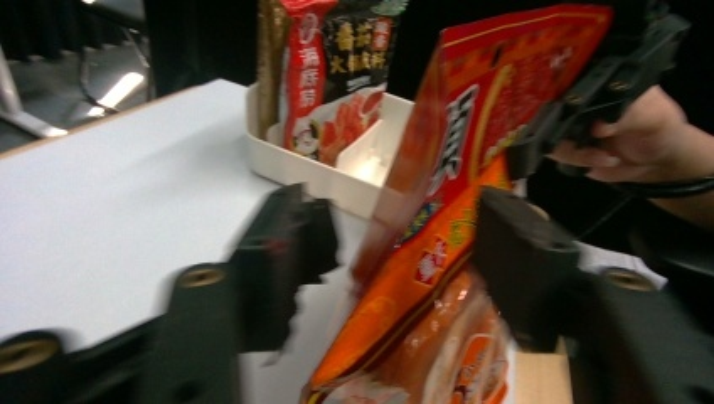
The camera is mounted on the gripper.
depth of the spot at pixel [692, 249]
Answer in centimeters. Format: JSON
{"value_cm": 34}

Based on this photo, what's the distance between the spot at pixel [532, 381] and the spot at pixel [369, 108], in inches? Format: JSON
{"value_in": 12}

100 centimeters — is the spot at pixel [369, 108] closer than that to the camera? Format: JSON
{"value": true}

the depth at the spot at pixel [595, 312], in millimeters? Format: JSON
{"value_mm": 64}

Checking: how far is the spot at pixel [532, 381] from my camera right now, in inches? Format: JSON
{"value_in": 12}

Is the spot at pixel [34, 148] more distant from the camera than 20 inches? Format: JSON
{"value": false}

